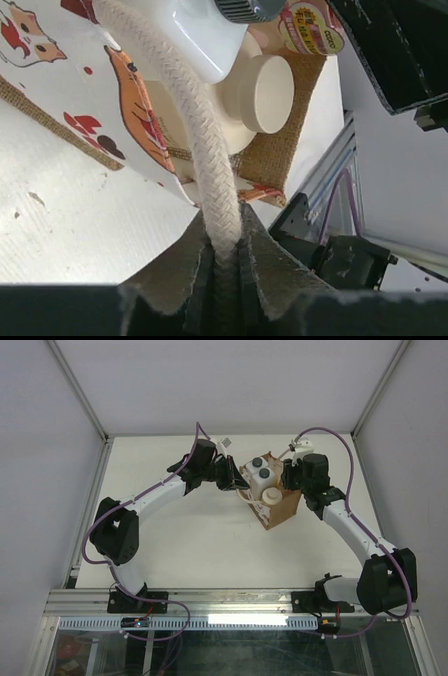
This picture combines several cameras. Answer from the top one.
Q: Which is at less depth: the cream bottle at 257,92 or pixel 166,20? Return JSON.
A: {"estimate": "pixel 166,20"}
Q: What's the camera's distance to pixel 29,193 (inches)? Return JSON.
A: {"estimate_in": 11.2}
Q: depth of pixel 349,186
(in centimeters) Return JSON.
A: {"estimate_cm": 78.4}
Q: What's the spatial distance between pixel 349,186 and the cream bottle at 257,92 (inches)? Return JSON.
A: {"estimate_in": 24.4}
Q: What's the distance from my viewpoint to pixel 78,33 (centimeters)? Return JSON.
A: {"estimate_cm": 13.5}
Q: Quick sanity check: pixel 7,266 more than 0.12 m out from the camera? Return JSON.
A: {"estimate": true}
